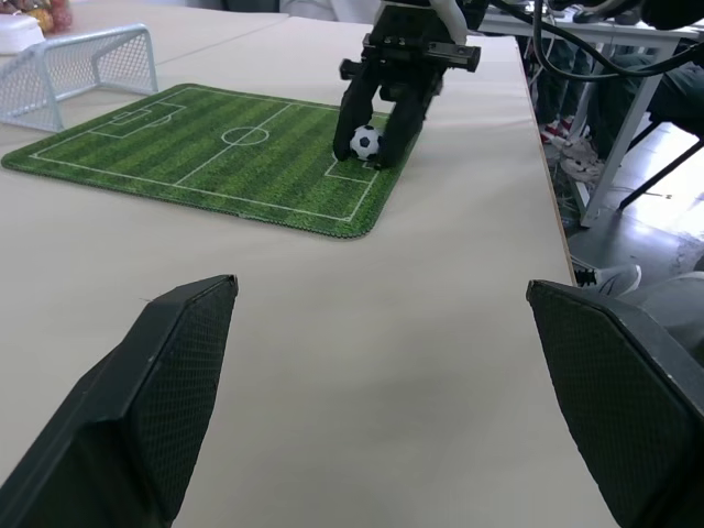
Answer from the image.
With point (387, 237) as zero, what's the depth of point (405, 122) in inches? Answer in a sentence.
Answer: Subtracting the depth of point (387, 237) from that of point (405, 122) gives 2.0 inches.
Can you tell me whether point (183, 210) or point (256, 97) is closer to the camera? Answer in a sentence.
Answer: For point (183, 210) versus point (256, 97), closer to the camera is point (183, 210).
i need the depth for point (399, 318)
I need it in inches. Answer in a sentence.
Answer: The camera sees point (399, 318) at a depth of 6.8 inches.
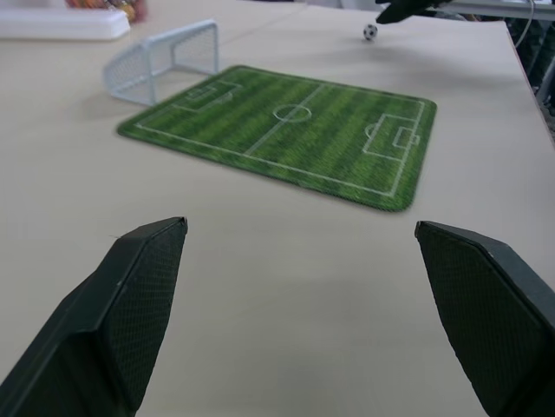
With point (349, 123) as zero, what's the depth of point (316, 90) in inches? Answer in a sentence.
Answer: Subtracting the depth of point (349, 123) from that of point (316, 90) gives 2.2 inches.
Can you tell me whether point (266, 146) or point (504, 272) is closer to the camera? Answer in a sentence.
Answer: For point (266, 146) versus point (504, 272), closer to the camera is point (504, 272).
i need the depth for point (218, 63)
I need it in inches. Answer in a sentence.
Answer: The camera sees point (218, 63) at a depth of 14.8 inches.
